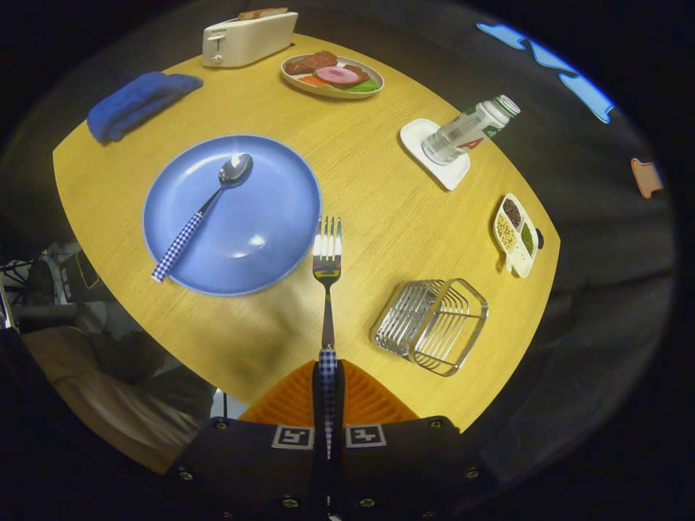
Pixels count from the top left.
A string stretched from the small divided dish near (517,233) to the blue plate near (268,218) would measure 45 cm.
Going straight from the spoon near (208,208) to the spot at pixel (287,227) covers 10 cm.
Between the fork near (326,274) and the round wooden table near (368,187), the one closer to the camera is the fork.
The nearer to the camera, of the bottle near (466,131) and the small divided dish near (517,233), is the bottle.
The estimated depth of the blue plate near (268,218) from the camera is 26 cm.
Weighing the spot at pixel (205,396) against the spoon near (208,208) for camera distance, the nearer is the spoon near (208,208).
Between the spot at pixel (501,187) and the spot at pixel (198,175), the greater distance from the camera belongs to the spot at pixel (501,187).
